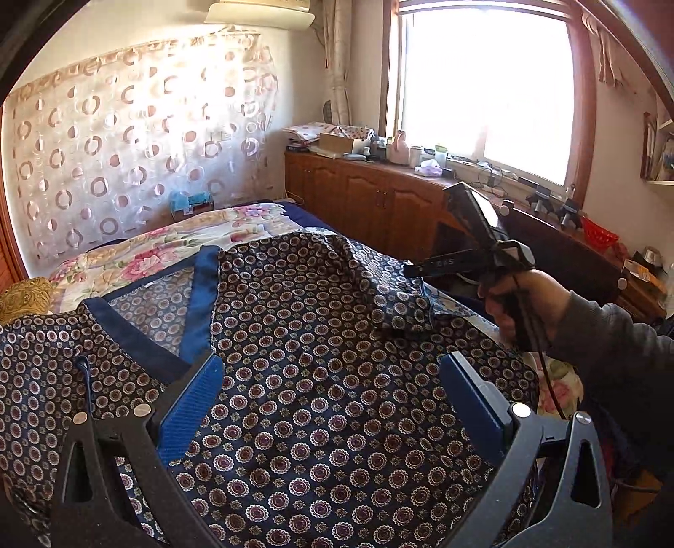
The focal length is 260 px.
Prompt: How far away does the spot at (351, 221) sit from the point where this was shot in m? Return JSON.
Response: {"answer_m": 1.789}

Prompt: The navy garment seen at (320, 380) or the patterned curtain seen at (127, 147), which one's closer? Return JSON.
Response: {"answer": "navy garment"}

Prompt: Depth-wise, which is further back, the spot at (299, 152) or the spot at (336, 334)? Return JSON.
Response: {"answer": "spot at (299, 152)"}

Prompt: Which is nearer to the camera, would you say: the spot at (263, 279) or the spot at (144, 197)? Return JSON.
Response: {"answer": "spot at (263, 279)"}

Prompt: What's the 3D distance the patterned curtain seen at (127, 147) to the navy garment seen at (320, 380) in m? Return JSON.
Response: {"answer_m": 2.039}

Prompt: the depth at the spot at (509, 205) in m? Return JSON.
Response: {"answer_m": 0.576}

Prompt: Please tell me the depth of the spot at (180, 449) as seen from the camera. (in m) Return JSON.
Response: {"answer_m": 0.063}

